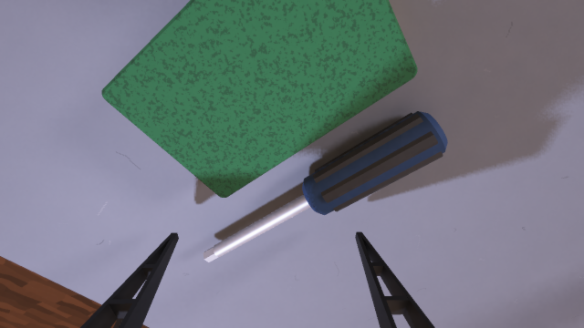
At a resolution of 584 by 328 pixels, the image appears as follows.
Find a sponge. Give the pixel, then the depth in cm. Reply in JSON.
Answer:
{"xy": [258, 80], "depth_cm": 8.9}

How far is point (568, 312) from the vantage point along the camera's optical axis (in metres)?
0.26

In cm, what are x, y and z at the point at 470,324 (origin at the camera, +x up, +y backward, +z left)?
(-16.9, -26.6, -18.7)

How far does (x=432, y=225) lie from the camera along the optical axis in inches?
7.15

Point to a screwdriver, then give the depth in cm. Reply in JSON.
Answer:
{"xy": [354, 174], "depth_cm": 12.6}

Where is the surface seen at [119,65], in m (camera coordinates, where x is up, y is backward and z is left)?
(0.045, -0.116, 0.079)

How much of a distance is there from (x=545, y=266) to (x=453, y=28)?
228 millimetres

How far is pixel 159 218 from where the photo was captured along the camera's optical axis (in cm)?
16.8

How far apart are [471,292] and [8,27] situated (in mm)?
356

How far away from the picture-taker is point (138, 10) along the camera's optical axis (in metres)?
0.10

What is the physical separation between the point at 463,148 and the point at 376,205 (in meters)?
0.06

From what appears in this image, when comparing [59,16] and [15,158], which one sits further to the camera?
[15,158]

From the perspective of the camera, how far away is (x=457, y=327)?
268 mm

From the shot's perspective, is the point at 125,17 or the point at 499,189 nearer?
the point at 125,17

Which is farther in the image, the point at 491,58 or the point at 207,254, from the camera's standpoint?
the point at 207,254

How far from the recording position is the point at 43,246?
0.18 metres

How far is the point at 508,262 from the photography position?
0.21 m

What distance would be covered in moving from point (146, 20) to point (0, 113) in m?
0.09

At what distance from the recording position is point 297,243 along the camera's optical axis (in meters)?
0.19
